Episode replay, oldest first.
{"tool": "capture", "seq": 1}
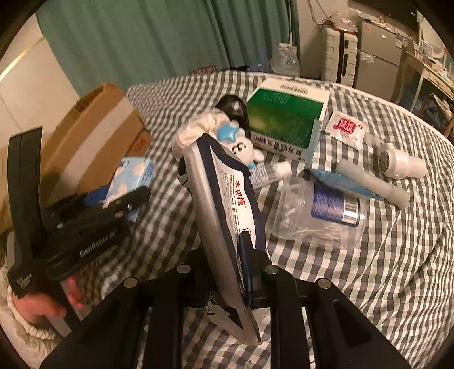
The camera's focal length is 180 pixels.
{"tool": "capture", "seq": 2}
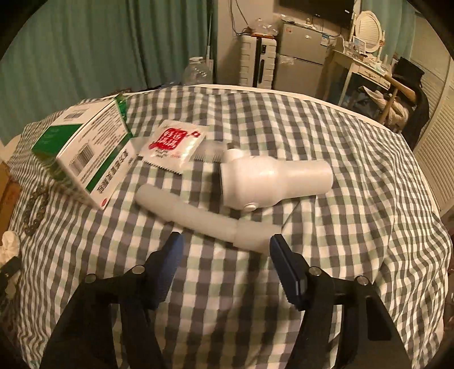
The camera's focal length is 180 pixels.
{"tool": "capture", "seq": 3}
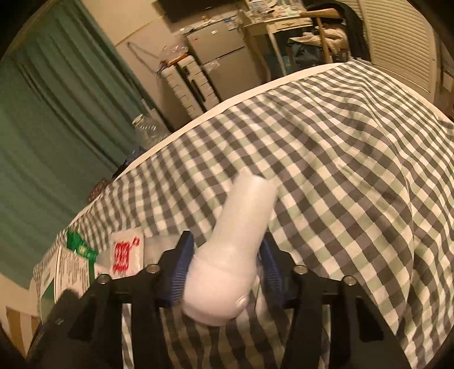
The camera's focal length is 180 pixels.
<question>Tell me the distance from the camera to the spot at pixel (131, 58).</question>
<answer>108.2 cm</answer>
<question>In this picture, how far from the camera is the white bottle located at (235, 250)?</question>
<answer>9.5 cm</answer>
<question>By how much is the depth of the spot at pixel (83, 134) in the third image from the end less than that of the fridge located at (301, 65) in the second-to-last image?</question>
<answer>86.3 cm</answer>
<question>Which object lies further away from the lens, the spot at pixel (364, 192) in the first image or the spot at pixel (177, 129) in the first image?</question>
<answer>the spot at pixel (177, 129) in the first image</answer>
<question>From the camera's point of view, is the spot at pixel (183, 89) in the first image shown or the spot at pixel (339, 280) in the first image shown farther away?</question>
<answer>the spot at pixel (183, 89) in the first image shown</answer>
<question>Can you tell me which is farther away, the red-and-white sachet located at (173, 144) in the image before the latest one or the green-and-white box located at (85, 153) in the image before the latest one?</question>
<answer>the red-and-white sachet</answer>
